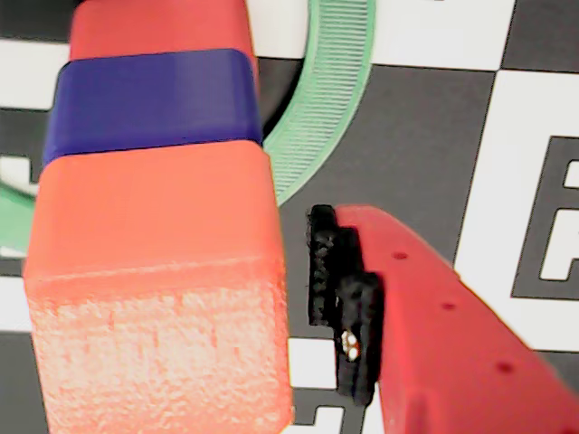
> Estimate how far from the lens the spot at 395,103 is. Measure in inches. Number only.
5.7
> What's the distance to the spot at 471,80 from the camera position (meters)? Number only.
0.143
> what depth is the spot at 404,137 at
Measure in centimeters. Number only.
14.8
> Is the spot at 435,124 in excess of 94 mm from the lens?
yes
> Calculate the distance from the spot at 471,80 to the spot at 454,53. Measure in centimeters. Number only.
0.8
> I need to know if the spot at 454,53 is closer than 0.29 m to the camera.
yes
